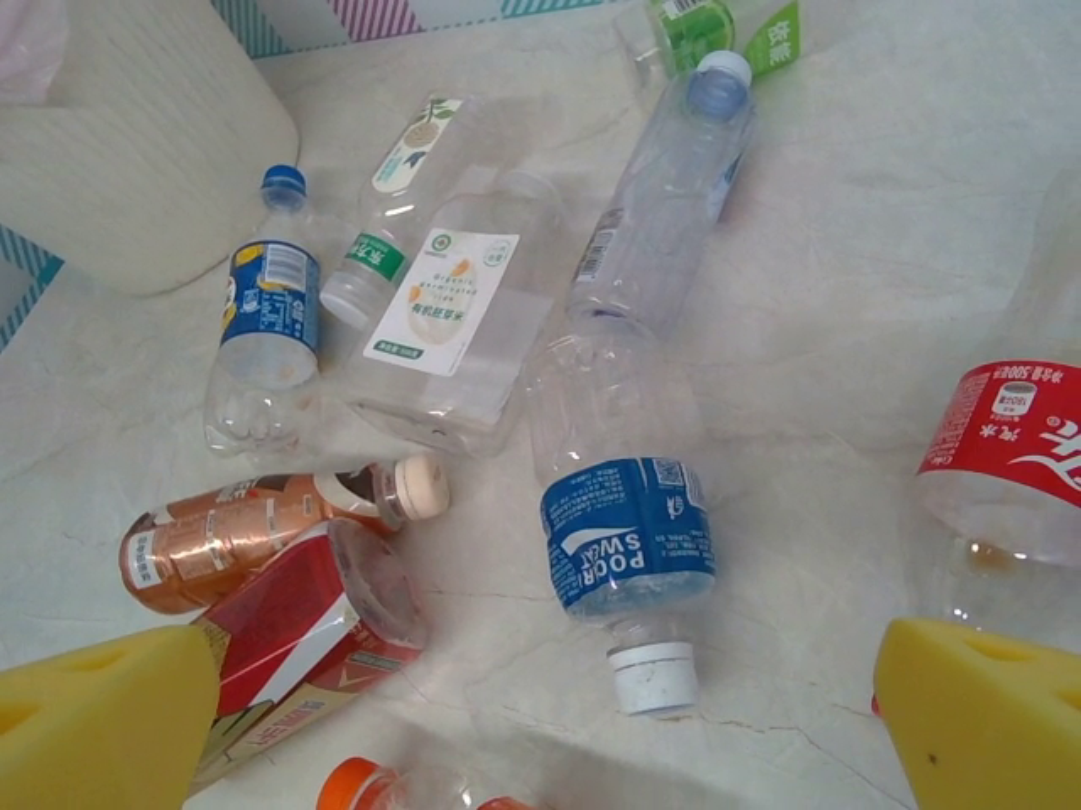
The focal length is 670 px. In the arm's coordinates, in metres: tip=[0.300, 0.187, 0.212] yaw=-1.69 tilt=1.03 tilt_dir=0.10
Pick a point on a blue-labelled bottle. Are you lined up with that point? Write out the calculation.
Blue-labelled bottle: pixel (260, 400)
Spot straight below the gripper: (718, 747)
Gap right in the picture ≈ -0.216 m
Gap up in the picture ≈ 0.173 m
Picture right, in the arm's axes = (cos(yaw), sin(yaw)) = (cos(-1.69), sin(-1.69)) = (-0.119, -0.993)
Picture up, in the arm's axes = (-sin(yaw), cos(yaw)) = (0.993, -0.119)
Move = gap right · picture right + gap up · picture up = -0.216 · (-0.119, -0.993) + 0.173 · (0.993, -0.119) = (0.197, 0.194) m
New position = tip + move = (0.300, 0.187) + (0.197, 0.194) = (0.497, 0.381) m
Distance to move = √(0.197² + 0.194²) = 0.276 m
Lined up (within 0.02 m)? 0.276 ≥ 0.02, so no
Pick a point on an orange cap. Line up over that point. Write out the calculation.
Orange cap: pixel (358, 783)
Spot straight below the gripper: (718, 747)
Gap right in the picture ≈ -0.137 m
Gap up in the picture ≈ -0.012 m
Picture right, in the arm's axes = (cos(yaw), sin(yaw)) = (cos(-1.69), sin(-1.69)) = (-0.119, -0.993)
Picture up, in the arm's axes = (-sin(yaw), cos(yaw)) = (0.993, -0.119)
Move = gap right · picture right + gap up · picture up = -0.137 · (-0.119, -0.993) + (-0.012) · (0.993, -0.119) = (0.004, 0.137) m
New position = tip + move = (0.300, 0.187) + (0.004, 0.137) = (0.304, 0.324) m
Distance to move = √(0.004² + 0.137²) = 0.137 m
Lined up to begin with (within 0.02 m)? 0.137 ≥ 0.02, so no
